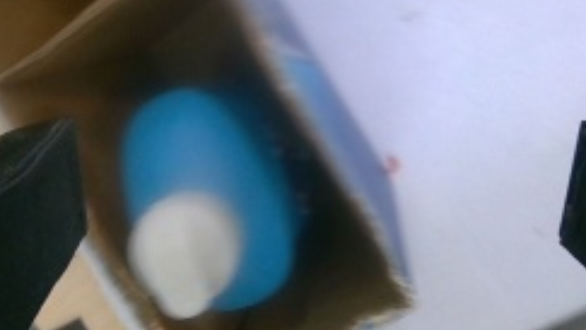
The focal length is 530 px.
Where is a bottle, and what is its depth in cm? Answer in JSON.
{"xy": [213, 208], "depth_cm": 16.0}
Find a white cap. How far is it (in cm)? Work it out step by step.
Position in the image: (184, 239)
Opposite edges: (145, 286), (229, 214)
Apparent size = √((229 − 145)² + (286 − 214)²) = 111 px
Actual size ≈ 3.2 cm
Depth = focal length × actual size ÷ apparent size = 530 × 3.2 ÷ 111 = 15.3 cm
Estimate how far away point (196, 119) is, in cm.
18.6
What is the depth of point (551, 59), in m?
0.316
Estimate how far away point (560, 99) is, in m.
0.318
